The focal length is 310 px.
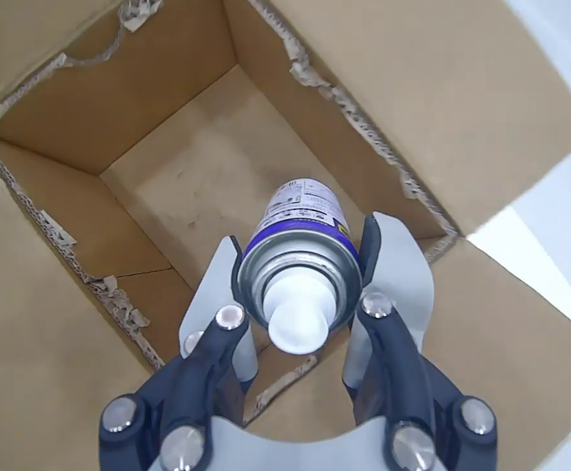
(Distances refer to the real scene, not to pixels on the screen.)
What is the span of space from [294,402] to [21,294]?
197 millimetres

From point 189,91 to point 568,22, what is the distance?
1.477 meters

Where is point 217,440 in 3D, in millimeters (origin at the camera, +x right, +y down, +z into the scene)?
(-13, 40, 63)

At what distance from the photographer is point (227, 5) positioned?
0.279 m

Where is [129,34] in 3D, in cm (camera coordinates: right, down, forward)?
(-13.0, -16.5, 25.6)

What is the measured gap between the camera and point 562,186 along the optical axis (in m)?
0.949

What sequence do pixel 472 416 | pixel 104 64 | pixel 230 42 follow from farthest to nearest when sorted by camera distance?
pixel 230 42 > pixel 104 64 > pixel 472 416

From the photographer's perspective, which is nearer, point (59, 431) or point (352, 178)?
point (59, 431)

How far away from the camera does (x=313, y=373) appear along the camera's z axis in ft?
0.693

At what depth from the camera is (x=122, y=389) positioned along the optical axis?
21.9 cm

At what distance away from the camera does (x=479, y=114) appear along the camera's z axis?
0.679ft

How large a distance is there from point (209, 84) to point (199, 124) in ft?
0.170

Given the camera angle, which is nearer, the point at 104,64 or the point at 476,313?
the point at 476,313

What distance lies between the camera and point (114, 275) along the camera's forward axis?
10.54 inches

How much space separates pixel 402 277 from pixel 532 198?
117.0 centimetres

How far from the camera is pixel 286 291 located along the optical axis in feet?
0.300

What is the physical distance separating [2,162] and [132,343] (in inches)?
6.68

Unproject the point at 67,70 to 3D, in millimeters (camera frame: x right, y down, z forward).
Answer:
(-174, -130, 250)

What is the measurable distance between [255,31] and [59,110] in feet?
0.598

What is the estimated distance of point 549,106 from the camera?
19.7 cm

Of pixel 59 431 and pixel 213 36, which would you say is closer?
pixel 59 431

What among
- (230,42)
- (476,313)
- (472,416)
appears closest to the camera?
(472,416)

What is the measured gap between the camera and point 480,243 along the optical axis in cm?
37.5
